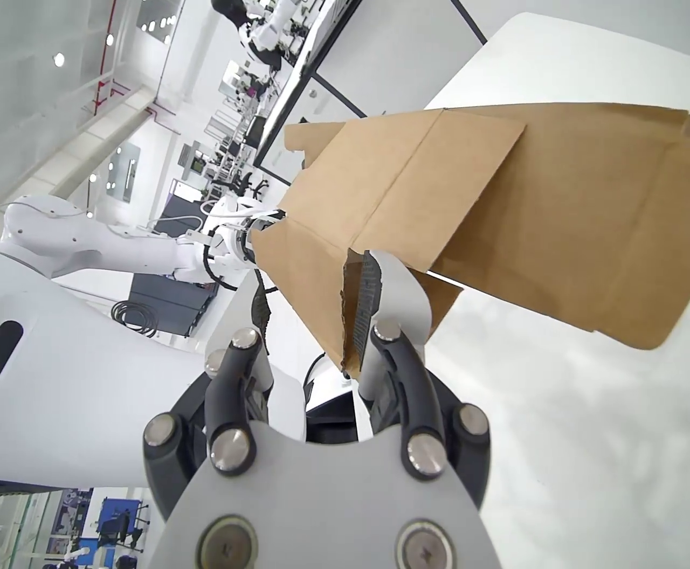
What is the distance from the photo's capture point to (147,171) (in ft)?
17.313

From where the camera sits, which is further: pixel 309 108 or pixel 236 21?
pixel 236 21

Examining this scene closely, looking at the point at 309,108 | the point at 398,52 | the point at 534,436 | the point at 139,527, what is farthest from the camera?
the point at 139,527

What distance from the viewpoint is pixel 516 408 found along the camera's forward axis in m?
0.250

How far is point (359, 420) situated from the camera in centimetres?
41.7

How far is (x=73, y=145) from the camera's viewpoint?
4.141 metres

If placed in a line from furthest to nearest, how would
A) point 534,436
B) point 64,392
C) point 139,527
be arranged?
1. point 139,527
2. point 64,392
3. point 534,436

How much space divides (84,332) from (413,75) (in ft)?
3.122

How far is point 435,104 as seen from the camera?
0.521 m

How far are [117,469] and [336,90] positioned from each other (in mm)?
947

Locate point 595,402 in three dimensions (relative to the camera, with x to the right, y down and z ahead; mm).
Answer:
(227, 103, 201)

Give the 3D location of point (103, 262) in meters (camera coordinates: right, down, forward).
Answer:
(-0.421, -0.036, 0.462)

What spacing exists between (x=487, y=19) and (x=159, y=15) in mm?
6675

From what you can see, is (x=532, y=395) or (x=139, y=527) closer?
(x=532, y=395)

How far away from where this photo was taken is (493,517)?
0.230m

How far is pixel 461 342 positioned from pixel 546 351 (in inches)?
3.69

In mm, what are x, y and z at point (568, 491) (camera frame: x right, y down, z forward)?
(201, 176, 194)

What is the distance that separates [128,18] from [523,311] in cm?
747.2

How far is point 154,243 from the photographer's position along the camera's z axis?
51.7 cm

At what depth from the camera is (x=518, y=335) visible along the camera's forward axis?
271 millimetres

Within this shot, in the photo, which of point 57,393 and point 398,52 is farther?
point 398,52

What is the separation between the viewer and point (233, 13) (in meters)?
1.529

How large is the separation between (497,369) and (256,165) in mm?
937
